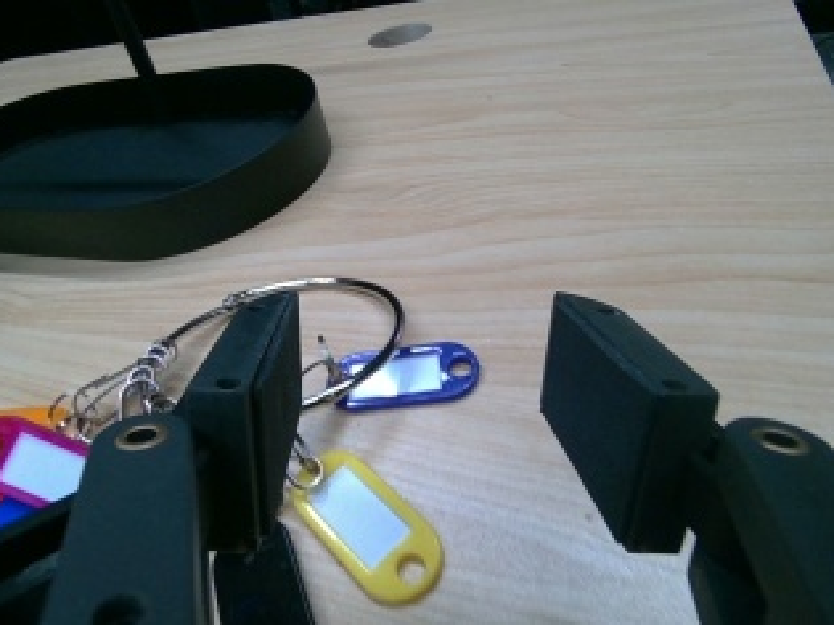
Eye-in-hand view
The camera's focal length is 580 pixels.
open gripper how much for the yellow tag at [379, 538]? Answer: 2 centimetres
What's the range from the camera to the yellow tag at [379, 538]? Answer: 14 centimetres
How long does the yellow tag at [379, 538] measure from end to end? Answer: 4 centimetres
